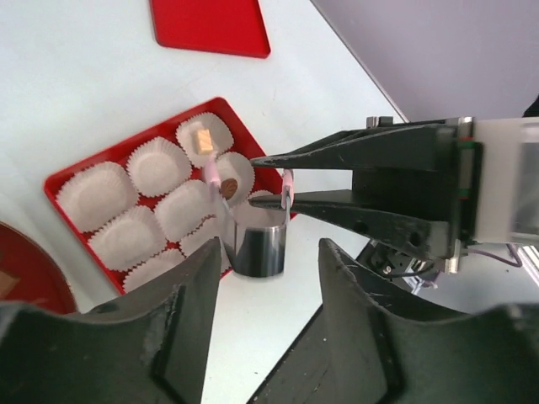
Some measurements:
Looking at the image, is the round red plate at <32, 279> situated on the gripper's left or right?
left
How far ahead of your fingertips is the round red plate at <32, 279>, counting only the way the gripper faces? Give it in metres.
0.079 metres
